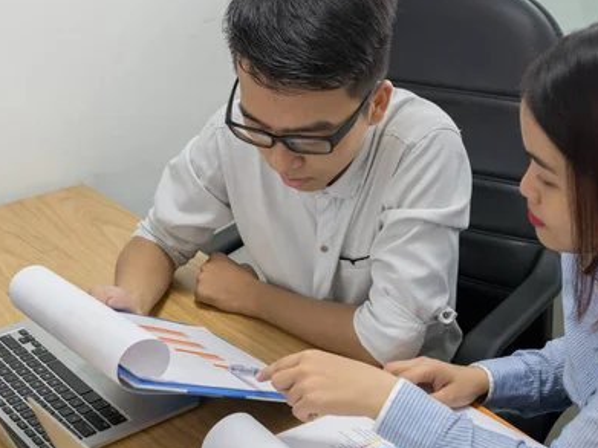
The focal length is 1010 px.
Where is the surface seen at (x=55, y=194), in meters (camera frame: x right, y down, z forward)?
(-0.45, -0.05, 1.91)

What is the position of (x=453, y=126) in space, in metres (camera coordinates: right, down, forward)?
(0.22, -0.14, 1.45)

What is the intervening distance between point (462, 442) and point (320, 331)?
1.20 ft

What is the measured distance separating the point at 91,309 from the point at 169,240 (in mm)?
423

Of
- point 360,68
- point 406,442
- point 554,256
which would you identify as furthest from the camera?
point 554,256

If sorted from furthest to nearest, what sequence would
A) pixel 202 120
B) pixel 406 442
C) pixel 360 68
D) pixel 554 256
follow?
1. pixel 202 120
2. pixel 554 256
3. pixel 360 68
4. pixel 406 442

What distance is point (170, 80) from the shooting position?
2.02m

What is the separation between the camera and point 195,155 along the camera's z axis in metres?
1.59

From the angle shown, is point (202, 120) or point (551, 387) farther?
point (202, 120)

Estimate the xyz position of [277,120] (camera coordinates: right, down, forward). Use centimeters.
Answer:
(-3, -13, 127)

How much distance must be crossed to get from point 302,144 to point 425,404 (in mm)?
381

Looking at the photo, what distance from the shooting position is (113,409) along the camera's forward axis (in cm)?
126

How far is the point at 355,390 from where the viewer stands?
1.11m

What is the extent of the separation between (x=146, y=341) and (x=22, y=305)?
0.23 meters

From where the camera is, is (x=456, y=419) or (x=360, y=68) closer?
(x=456, y=419)

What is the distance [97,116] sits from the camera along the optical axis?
76.9 inches

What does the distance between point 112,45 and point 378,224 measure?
74 centimetres

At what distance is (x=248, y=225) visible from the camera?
1.59 m

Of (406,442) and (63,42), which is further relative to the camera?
(63,42)

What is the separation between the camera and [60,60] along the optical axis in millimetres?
1864

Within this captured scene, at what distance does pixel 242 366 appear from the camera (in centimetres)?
127

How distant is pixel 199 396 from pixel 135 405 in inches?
3.2

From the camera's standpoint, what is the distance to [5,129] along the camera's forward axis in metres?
1.85
